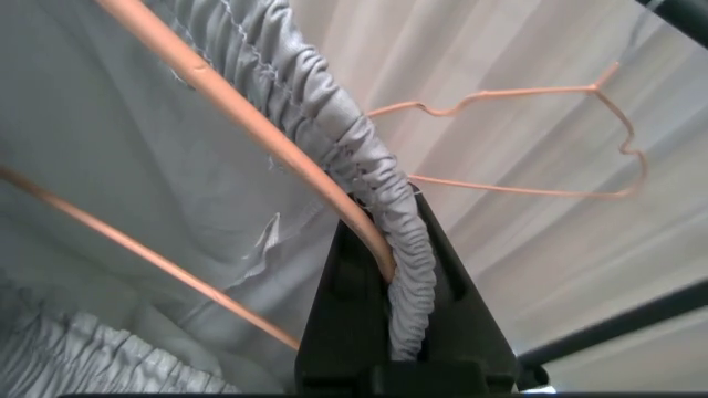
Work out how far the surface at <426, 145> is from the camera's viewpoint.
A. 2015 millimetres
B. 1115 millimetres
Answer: B
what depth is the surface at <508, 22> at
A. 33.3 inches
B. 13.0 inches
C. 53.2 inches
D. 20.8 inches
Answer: A
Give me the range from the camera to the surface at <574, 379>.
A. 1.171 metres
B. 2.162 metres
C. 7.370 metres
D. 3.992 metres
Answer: A
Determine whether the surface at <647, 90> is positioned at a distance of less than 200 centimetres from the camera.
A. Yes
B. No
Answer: A
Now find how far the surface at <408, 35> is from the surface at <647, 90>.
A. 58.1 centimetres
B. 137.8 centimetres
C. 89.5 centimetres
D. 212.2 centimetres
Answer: A
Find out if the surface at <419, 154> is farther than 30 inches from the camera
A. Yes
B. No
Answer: A
